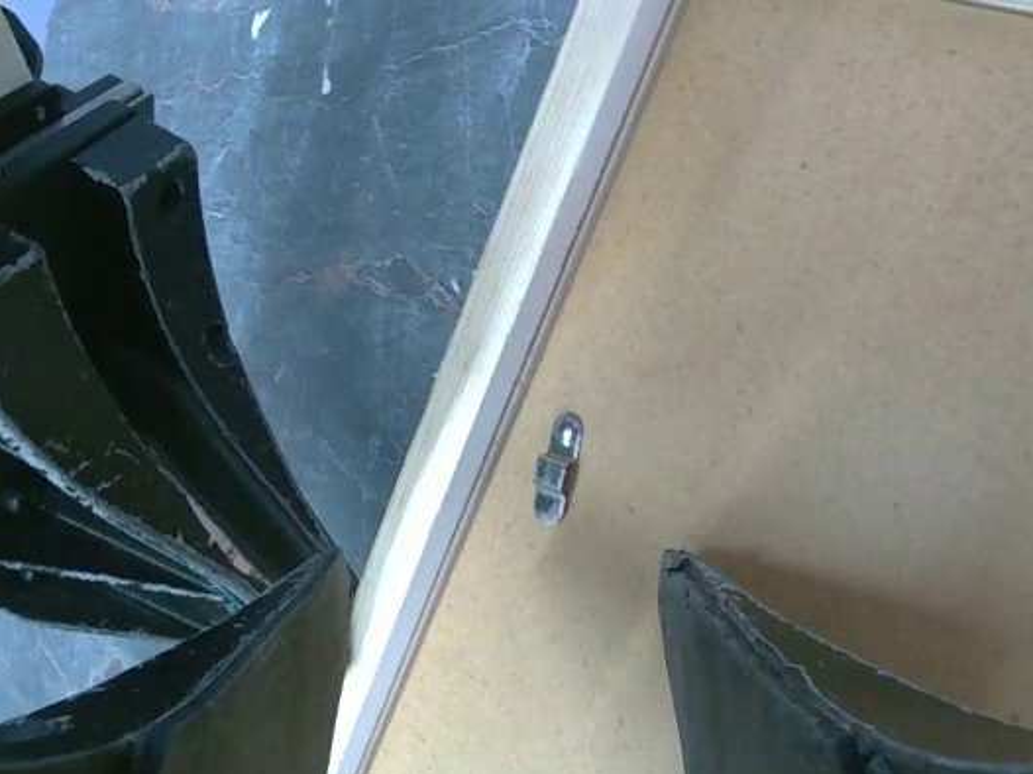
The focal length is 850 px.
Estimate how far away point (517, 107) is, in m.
0.195
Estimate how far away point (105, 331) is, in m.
0.166
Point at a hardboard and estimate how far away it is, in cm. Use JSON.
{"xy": [941, 362], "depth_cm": 12.5}
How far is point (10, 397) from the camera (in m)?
0.136
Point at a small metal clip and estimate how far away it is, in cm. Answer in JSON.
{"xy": [554, 466], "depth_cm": 17.4}
